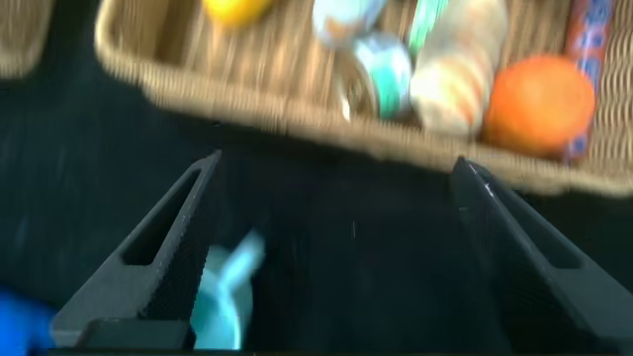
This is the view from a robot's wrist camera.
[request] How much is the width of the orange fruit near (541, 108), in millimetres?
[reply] 73
